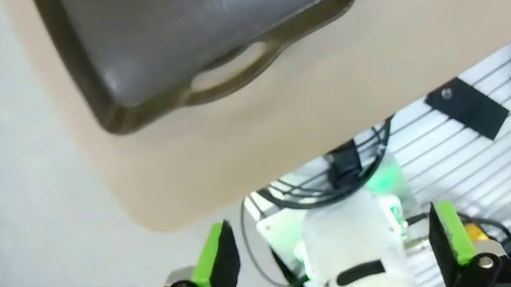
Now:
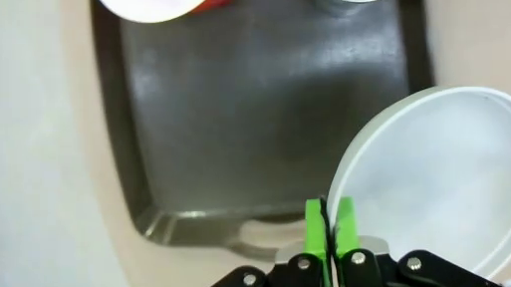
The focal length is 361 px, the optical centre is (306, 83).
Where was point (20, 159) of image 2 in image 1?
out of view
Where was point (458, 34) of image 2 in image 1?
out of view
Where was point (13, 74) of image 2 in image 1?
out of view
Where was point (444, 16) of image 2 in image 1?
out of view
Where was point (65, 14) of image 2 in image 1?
out of view
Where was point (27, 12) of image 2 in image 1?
out of view
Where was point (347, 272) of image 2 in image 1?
on the gripper
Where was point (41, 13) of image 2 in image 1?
out of view
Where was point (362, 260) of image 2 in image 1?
on the gripper
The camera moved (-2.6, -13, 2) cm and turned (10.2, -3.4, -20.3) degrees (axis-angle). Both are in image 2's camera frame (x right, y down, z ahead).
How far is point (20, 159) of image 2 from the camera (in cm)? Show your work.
Same point in image 1: out of view, so can't triangulate
Depth by eye ≈ 29.4 cm
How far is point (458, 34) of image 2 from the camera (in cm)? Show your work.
Same point in image 1: out of view, so can't triangulate
Depth by eye ≈ 29.4 cm
